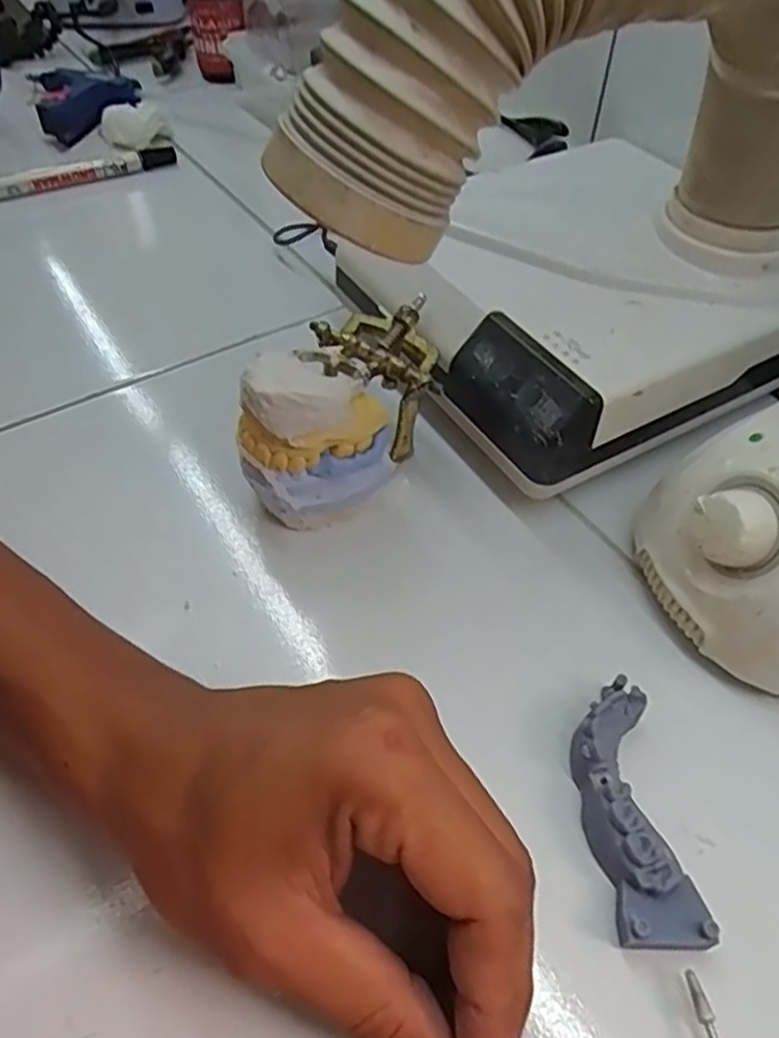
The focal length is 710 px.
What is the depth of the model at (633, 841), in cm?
24.4
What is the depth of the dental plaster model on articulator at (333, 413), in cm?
32.9
